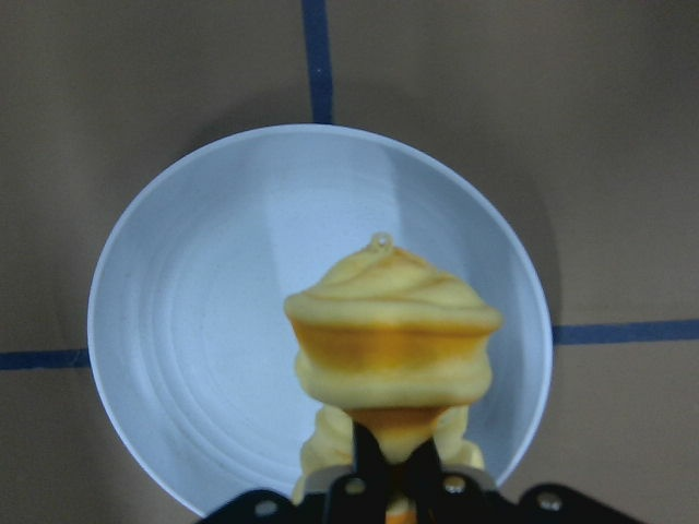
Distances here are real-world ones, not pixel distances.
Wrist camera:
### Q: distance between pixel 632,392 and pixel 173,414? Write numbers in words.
Twenty-two centimetres.

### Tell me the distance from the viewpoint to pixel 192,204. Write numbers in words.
Twenty-two centimetres.

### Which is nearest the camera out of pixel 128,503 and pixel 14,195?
Pixel 14,195.

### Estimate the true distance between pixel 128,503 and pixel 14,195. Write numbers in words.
Seventeen centimetres.

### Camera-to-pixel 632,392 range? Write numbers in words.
Twenty-four centimetres.

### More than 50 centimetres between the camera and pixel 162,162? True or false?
False.

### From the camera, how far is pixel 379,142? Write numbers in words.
Nineteen centimetres.

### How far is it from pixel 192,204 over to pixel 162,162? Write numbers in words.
Three centimetres.

